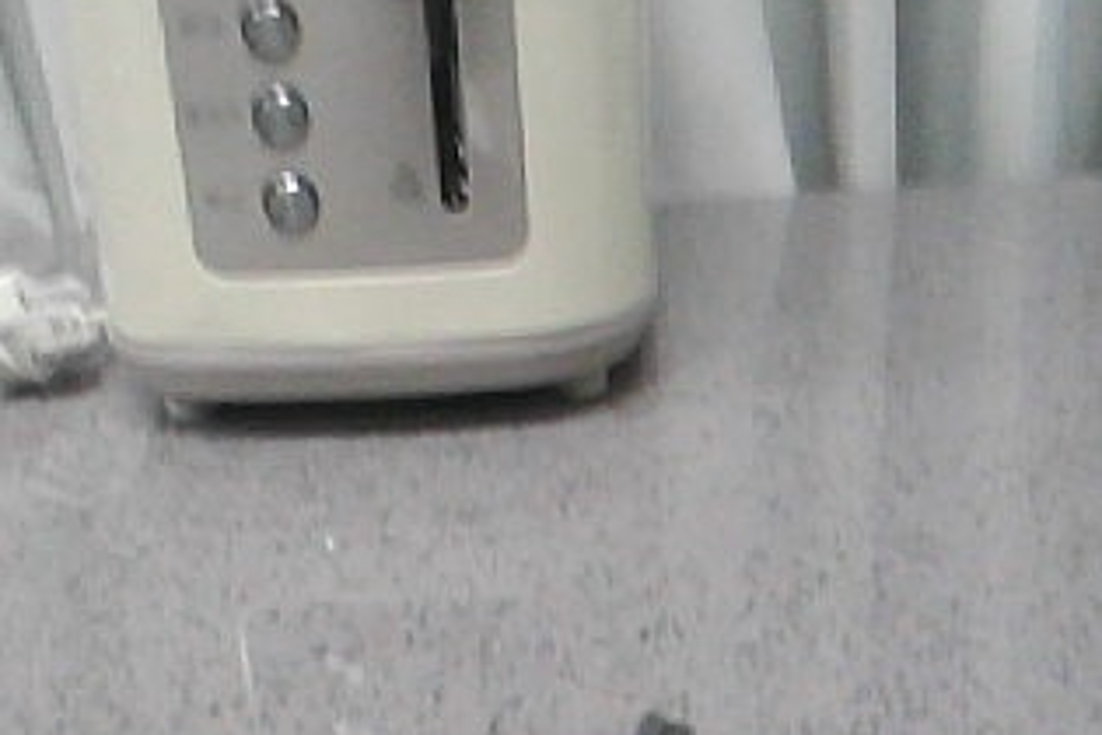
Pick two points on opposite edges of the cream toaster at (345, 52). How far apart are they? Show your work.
Actual size ≈ 14.3 cm
Edge pixels: (63, 64), (640, 41)
Apparent size = sqrt((640 - 63)^2 + (64 - 41)^2) = 577 px
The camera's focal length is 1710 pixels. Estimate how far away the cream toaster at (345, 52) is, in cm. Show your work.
Depth = focal length * actual size / apparent size = 1710 * 14.3 / 577 = 42.4 cm
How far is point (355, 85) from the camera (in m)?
0.41
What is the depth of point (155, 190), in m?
0.43
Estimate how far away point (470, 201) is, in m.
0.42
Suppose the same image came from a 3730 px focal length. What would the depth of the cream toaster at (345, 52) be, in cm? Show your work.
Depth = focal length * actual size / apparent size = 3730 * 14.3 / 577 = 92.4 cm
